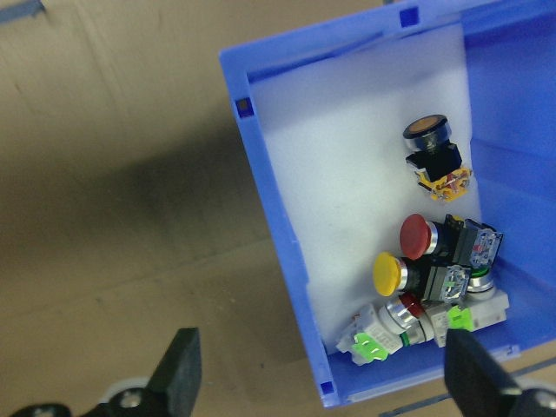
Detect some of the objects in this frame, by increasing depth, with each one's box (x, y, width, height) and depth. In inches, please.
- blue plastic bin: [221, 0, 335, 407], 11.7 in
- white foam sheet: [253, 25, 227, 328], 14.1 in

